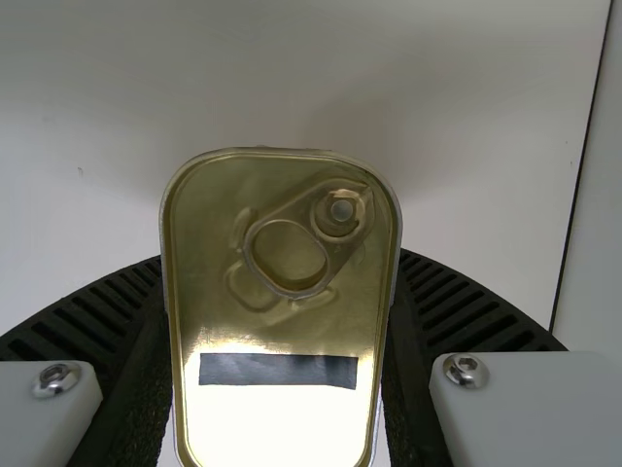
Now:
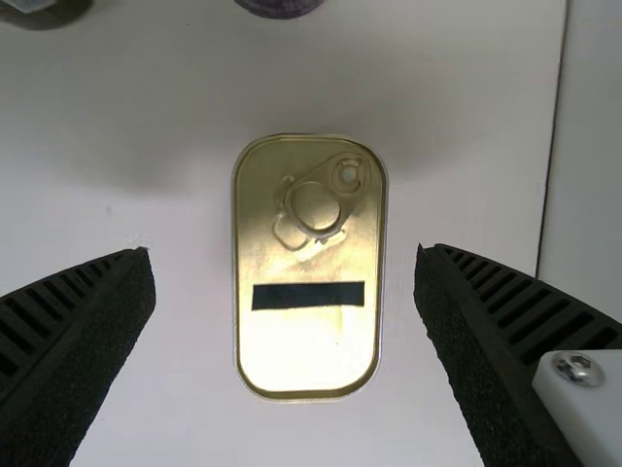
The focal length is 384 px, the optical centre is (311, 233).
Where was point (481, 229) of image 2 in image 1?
[502, 205]
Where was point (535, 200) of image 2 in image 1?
[568, 175]
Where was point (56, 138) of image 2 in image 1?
[24, 89]
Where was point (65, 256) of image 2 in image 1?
[37, 220]
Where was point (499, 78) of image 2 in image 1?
[533, 26]
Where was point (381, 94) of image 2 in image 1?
[390, 45]
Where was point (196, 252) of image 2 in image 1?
hidden
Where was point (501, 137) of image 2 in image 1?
[532, 99]
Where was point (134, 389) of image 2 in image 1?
hidden
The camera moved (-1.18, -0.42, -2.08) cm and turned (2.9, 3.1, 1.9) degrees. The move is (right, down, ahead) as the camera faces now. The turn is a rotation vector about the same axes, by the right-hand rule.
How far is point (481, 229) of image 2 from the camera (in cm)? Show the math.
In image 1: (502, 205)
Lens distortion: small
Without the rotation = (502, 205) rotated by (-2.9, -3.1, -1.9) degrees = (476, 219)
Shift in y = 219 - 229 = -10 px
Pixels from centre = 219 - 233 = -14 px
Depth = (focal length * move down - pixels from centre * move ahead) / shift = (384 * (-0.42) - (-14) * (-2.08)) / (-10) = (-161.28 - 29.12) / (-10) = -190.4 / (-10) = 19.0 cm
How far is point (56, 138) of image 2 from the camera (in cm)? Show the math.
In image 1: (24, 89)
Lens distortion: small
Without the rotation = (24, 89) rotated by (-2.9, -3.1, -1.9) degrees = (-9, 115)
Shift in x = -9 - 56 = -65 px
Pixels from centre = -9 - 311 = -320 px
Depth = (focal length * move right - pixels from centre * move ahead) / shift = (384 * (-1.18) - (-320) * (-2.08)) / (-65) = (-453.12 - 665.6) / (-65) = -1118.72 / (-65) = 17.2 cm
